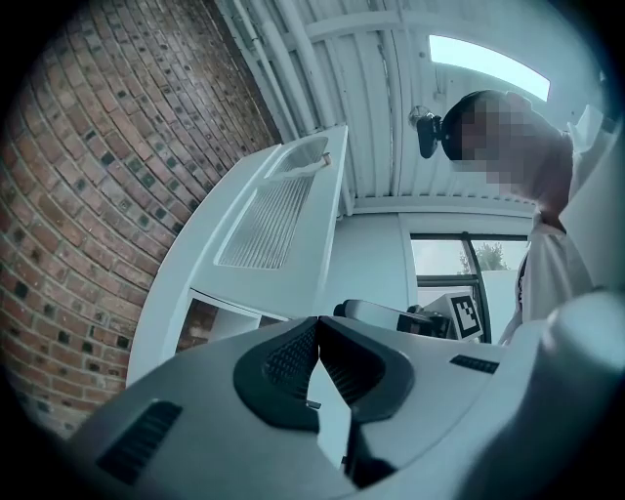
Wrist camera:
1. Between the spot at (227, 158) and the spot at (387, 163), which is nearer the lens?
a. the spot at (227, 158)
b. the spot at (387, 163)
a. the spot at (227, 158)
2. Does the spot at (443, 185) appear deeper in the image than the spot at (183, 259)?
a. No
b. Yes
b. Yes
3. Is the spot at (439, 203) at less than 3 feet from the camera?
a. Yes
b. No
b. No
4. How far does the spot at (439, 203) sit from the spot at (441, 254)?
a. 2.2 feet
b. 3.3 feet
a. 2.2 feet
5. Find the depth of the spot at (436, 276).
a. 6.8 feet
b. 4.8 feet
b. 4.8 feet
